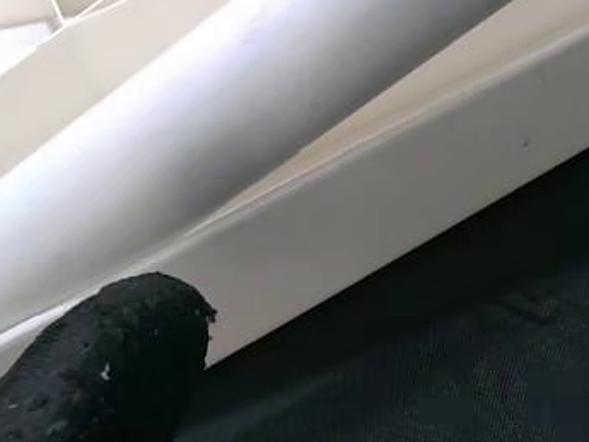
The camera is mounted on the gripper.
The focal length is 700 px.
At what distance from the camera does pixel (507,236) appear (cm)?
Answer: Roughly 15.8 centimeters from the viewpoint.
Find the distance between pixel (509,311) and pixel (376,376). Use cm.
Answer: My estimate is 3.2 centimeters.
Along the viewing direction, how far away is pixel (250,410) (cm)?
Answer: Estimated at 14.5 centimeters.
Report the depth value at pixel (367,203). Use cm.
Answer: Roughly 14.2 centimeters.
